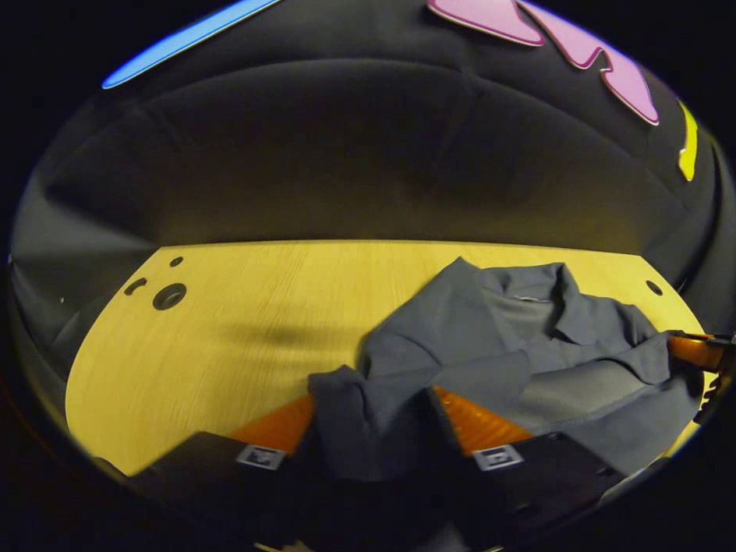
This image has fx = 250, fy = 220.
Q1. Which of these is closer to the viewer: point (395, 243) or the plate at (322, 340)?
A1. There isn't a plate in this view.

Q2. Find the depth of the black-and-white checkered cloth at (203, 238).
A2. I don't see any black-and-white checkered cloth in this image.

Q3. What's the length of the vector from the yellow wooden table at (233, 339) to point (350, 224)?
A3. They're about 8.2 inches apart.

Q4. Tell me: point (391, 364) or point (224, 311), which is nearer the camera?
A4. Point (391, 364), it seems.

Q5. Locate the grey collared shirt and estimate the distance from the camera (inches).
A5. (506, 339), 7.9 inches

